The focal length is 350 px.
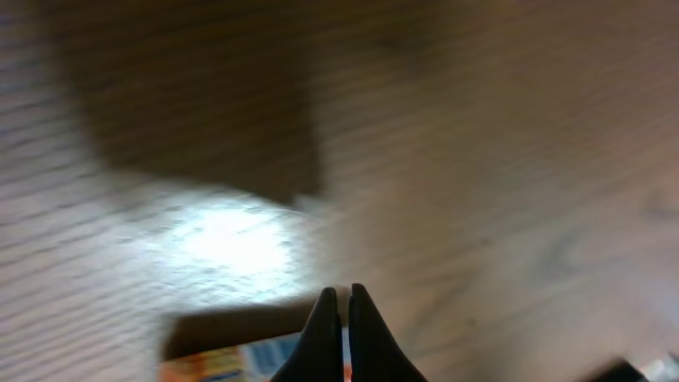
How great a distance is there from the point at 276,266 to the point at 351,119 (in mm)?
58

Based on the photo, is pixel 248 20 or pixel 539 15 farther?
pixel 539 15

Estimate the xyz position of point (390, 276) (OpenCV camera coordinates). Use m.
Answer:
(0.024, 0.038, 0.149)

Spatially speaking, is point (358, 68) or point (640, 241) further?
point (640, 241)

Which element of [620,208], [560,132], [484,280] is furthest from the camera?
[620,208]

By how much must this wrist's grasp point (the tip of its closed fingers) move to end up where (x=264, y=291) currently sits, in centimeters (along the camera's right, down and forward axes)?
(-2.6, 0.2, 3.1)

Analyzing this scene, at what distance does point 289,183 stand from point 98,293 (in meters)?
0.066

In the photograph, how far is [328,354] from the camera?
6.2cm

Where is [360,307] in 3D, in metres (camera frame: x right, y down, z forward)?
(0.005, 0.027, 0.079)

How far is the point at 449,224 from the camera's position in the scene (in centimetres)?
14.9

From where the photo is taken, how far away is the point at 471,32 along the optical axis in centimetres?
11.3

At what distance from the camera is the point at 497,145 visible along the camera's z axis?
0.458 ft

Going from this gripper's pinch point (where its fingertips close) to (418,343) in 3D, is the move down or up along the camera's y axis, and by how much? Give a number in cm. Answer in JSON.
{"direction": "down", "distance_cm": 4.6}

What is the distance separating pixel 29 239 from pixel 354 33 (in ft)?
0.339

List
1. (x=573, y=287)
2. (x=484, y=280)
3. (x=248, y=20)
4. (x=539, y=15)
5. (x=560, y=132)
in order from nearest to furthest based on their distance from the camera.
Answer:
1. (x=248, y=20)
2. (x=539, y=15)
3. (x=560, y=132)
4. (x=484, y=280)
5. (x=573, y=287)

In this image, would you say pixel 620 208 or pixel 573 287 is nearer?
pixel 620 208

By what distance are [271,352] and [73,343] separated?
6.3 cm

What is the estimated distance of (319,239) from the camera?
126 mm

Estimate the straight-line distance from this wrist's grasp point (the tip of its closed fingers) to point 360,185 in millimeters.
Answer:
46

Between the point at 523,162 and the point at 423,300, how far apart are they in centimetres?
7.8

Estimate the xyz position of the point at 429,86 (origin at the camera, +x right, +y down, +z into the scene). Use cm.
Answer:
(3.1, -3.5, 11.5)

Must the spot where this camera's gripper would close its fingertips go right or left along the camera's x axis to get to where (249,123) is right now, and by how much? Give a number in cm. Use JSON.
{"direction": "left", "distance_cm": 2.4}

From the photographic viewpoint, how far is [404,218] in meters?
0.138

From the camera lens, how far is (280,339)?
0.449 ft

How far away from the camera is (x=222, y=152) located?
0.098m

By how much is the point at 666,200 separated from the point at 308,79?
25.3 centimetres

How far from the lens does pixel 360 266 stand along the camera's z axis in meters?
0.140
